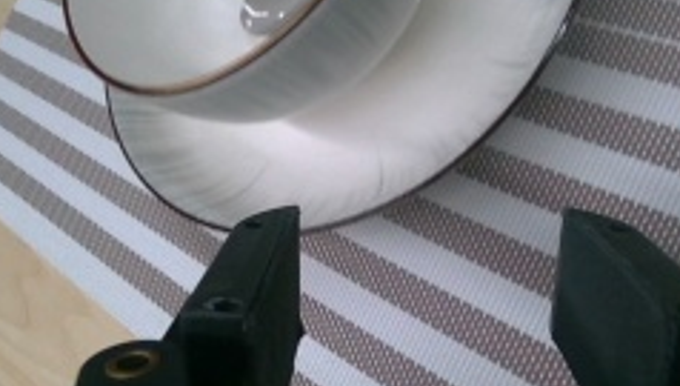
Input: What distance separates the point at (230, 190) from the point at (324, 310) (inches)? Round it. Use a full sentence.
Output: From the point at (230, 190) to the point at (324, 310) it is 2 inches.
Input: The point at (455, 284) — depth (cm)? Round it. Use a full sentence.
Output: Looking through the camera, the point at (455, 284) is about 18 centimetres away.
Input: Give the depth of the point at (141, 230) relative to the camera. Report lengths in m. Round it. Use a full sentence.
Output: The camera is separated from the point at (141, 230) by 0.25 metres.
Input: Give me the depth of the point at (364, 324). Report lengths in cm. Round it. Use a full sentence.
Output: Measured from the camera, the point at (364, 324) is 19 centimetres away.
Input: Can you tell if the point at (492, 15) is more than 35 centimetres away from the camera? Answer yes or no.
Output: no
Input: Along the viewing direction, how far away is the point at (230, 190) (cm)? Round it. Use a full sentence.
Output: In camera coordinates, the point at (230, 190) has a depth of 21 centimetres.
